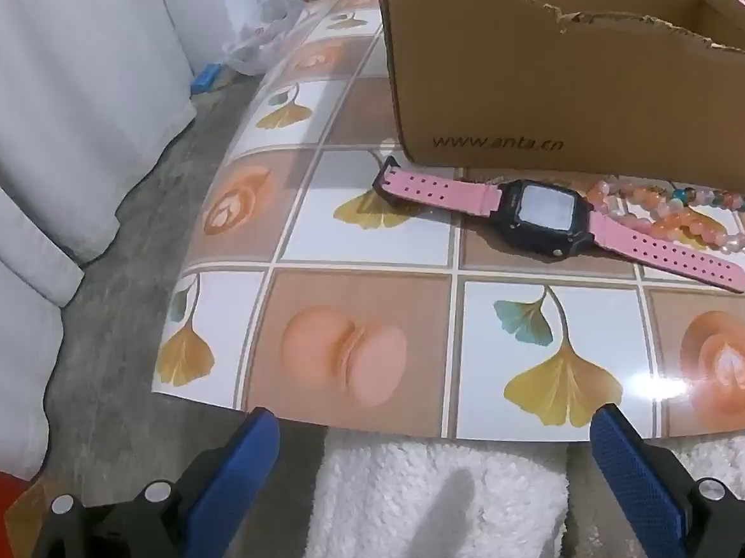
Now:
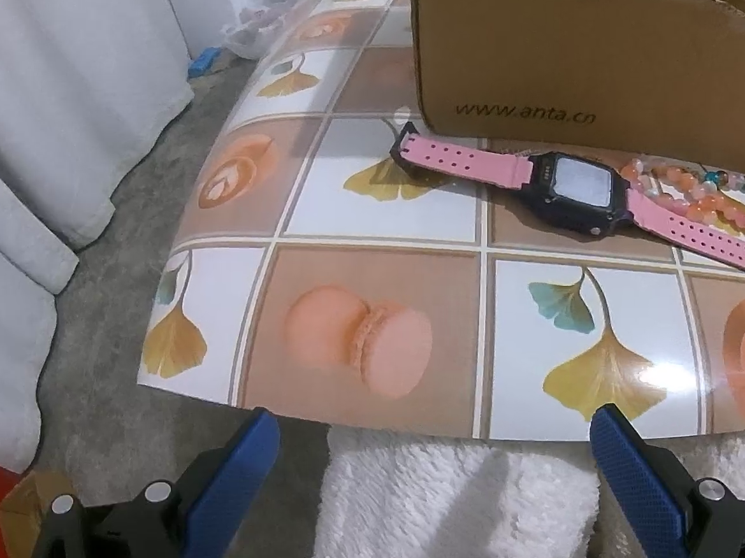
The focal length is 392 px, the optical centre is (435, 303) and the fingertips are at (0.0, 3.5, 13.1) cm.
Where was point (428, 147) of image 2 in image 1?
[407, 179]
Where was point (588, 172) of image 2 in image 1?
[552, 198]
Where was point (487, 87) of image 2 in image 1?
[460, 122]
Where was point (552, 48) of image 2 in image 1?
[518, 83]
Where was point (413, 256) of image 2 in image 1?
[393, 278]
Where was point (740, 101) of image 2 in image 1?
[707, 119]
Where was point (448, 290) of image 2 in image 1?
[422, 309]
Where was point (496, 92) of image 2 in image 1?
[469, 125]
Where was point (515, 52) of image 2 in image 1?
[484, 89]
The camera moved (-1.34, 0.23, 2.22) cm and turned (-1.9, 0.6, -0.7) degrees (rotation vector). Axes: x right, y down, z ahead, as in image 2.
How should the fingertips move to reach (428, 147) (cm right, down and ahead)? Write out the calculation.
Match in image 1: (407, 179)
Lens distortion: small
Without the rotation = (407, 179) rotated by (1.9, -0.6, 0.7) degrees = (404, 164)
Disparity in x = 404 − 428 = -24 px
Pixels from centre = 404 − 435 = -31 px
Depth = (focal length × move right − pixels from centre × move ahead) / disparity = (392 × (-1.34) − (-31) × 2.22) / (-24) = (-525.28 − (-68.82)) / (-24) = -456.46 / (-24) = 19.0 cm
Right of the camera ≈ -0.4 cm
Down from the camera ≈ -8.0 cm
Offset = (right, down, depth) − fingertips = (-0.4, -8.0, 19.0) − (0.0, 3.5, 13.1) = (-0.4, -11.5, 5.9) cm
Between the fingers? no
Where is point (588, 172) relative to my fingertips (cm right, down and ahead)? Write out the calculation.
Match in image 1: (552, 198)
Lens distortion: too large to triangulate
Depth by eye ≈ 16.9 cm
Right of the camera ≈ 7.3 cm
Down from the camera ≈ -6.2 cm
Offset = (right, down, depth) − fingertips = (7.3, -6.2, 16.9) − (0.0, 3.5, 13.1) = (7.3, -9.7, 3.8) cm
Between the fingers? no
